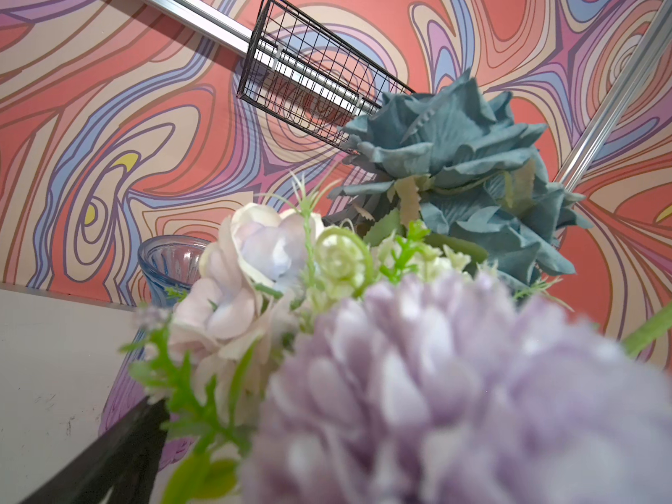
<question>If the lilac pompom at (441, 396) were moved to the other side of the purple vase at (170, 254), which way would it travel in the picture, left or right?</question>
<answer>left</answer>
<question>If the gripper drifted off the purple vase at (170, 254) and ended up over the lilac pompom at (441, 396), which way did it drift, left or right?</question>
<answer>right</answer>
<question>When rendering a z-buffer whose values increase with distance from the camera, which has the larger value, the lilac pompom at (441, 396) or the purple vase at (170, 254)?</question>
<answer>the purple vase</answer>
<question>Sorting objects by depth in ascending order, with depth measured from the camera, which comes first, the purple vase at (170, 254) or the lilac pompom at (441, 396)?</question>
<answer>the lilac pompom</answer>
<question>Would a line sliding down from the top of the photo reach the lilac pompom at (441, 396) before the purple vase at (170, 254)?</question>
<answer>no</answer>
